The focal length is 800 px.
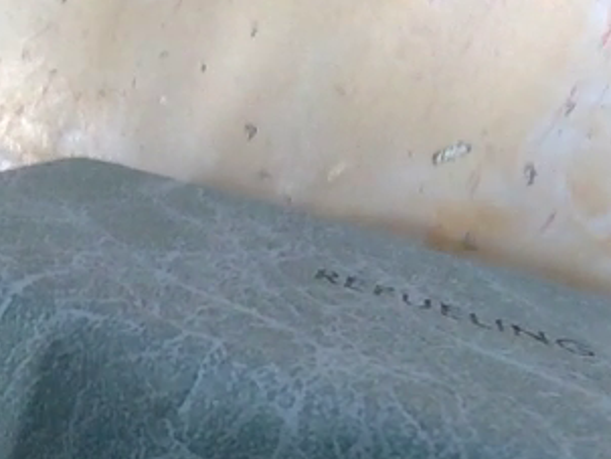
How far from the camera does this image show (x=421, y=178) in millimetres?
144

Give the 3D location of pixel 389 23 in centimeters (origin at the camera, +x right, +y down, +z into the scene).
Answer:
(1.4, -3.5, 14.5)

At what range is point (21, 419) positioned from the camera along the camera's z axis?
6.6 cm

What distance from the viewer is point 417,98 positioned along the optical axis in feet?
0.472

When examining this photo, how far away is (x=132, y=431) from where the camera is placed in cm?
6.5

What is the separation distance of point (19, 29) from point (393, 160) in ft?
0.247

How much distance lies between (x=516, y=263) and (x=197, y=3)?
7.3cm

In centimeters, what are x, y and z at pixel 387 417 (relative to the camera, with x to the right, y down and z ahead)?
(0.7, 1.5, 6.4)

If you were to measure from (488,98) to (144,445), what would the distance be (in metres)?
0.098

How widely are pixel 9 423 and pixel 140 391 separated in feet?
0.043

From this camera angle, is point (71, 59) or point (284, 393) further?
point (71, 59)

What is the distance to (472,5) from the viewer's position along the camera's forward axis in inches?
5.63

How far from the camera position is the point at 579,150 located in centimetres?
14.1

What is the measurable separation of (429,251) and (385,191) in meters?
0.018

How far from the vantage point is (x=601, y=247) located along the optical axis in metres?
0.140

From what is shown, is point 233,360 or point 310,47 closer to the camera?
point 233,360

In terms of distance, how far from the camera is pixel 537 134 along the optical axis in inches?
5.58

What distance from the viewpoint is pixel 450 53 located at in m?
0.143

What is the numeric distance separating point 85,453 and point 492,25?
10.6 centimetres

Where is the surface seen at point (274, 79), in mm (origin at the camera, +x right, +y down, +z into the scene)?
(-6, -26, 147)
